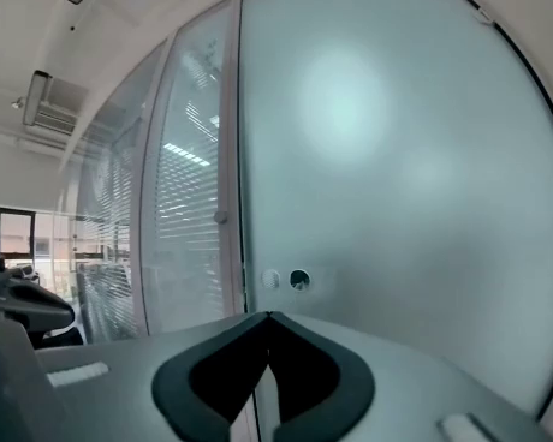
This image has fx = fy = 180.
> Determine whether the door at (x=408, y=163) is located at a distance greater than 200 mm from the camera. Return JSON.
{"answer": true}
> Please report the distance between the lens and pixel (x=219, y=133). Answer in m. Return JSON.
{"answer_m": 0.436}
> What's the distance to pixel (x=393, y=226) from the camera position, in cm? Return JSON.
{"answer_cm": 29.3}
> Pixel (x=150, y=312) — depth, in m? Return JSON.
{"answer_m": 0.503}
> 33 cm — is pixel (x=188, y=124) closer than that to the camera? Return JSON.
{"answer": false}
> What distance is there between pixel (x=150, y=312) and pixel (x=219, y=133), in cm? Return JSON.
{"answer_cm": 61.2}
